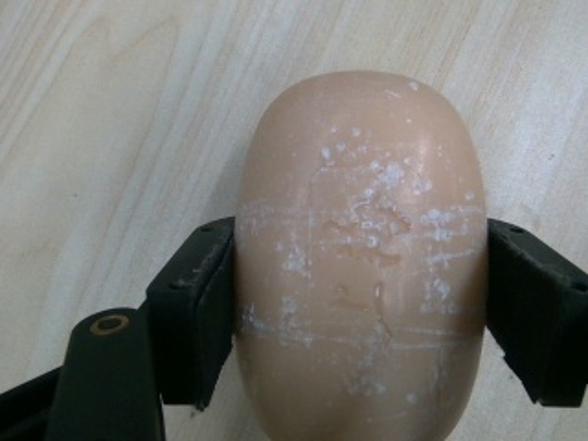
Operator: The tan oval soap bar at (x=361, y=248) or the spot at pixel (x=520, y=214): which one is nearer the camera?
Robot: Looks like the tan oval soap bar at (x=361, y=248).
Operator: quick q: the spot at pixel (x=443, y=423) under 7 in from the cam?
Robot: yes
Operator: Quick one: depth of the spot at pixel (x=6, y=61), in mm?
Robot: It's about 134 mm away.
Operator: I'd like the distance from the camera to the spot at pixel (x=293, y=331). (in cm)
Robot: I'd say 7.5 cm.
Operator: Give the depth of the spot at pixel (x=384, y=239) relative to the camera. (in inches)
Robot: I'd say 2.9 in.
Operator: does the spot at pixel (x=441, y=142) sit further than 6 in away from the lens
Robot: no
